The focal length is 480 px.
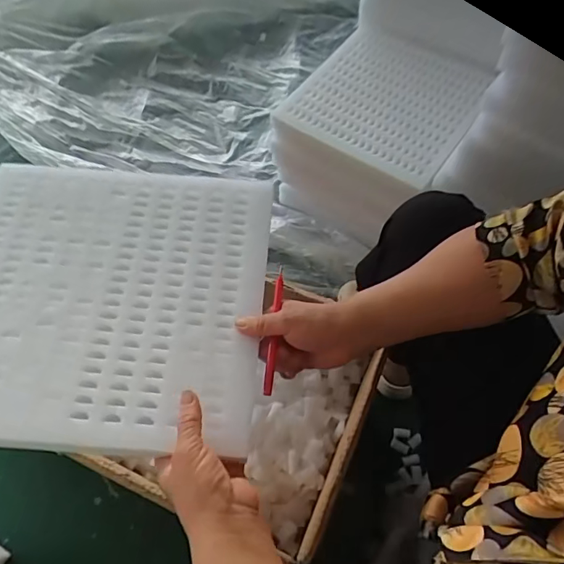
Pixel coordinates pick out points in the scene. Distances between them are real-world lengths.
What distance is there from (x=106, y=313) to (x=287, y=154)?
2.114 feet

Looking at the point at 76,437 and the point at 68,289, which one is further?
the point at 68,289

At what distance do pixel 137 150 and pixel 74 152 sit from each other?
6.43 inches

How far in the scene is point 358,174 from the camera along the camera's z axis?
902mm

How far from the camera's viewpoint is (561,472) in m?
0.299

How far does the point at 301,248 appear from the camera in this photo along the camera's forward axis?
105.8 centimetres

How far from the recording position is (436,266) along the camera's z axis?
45.9 cm

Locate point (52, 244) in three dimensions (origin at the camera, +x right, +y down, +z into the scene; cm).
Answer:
(-26.2, -4.3, 54.4)

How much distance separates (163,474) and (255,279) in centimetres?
21.9

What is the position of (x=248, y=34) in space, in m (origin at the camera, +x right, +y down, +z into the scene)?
(-0.116, -0.852, 1.639)

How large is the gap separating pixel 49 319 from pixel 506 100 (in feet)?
2.078

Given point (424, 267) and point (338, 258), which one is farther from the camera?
point (338, 258)

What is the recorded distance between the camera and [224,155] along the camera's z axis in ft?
4.114

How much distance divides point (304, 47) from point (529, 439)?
1418 millimetres

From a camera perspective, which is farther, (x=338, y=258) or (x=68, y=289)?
(x=338, y=258)

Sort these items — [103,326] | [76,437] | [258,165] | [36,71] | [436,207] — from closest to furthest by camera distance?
1. [76,437]
2. [103,326]
3. [436,207]
4. [258,165]
5. [36,71]

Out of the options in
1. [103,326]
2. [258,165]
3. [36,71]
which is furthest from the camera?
[36,71]

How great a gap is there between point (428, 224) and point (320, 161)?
1.464ft

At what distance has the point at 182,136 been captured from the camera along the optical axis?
1342 millimetres

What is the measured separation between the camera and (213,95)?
4.823ft

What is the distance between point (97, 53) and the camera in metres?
1.538

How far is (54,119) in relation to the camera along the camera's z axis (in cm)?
137.7

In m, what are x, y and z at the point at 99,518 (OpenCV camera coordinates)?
(-0.323, 0.418, 0.844)
